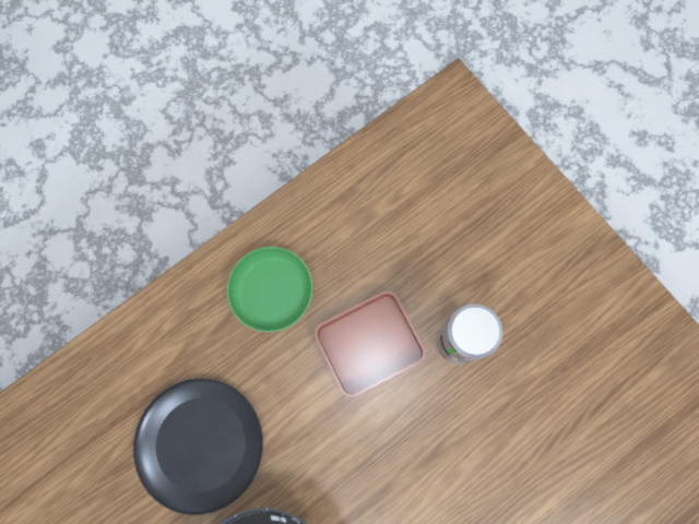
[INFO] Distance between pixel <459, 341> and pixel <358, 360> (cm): 16.7
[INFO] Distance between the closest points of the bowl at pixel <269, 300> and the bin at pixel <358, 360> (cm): 2.2
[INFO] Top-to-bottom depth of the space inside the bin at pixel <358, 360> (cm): 2.7
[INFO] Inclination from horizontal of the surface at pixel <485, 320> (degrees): 0
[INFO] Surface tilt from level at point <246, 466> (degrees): 17
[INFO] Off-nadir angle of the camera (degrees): 12
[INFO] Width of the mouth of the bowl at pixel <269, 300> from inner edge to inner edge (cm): 9.8
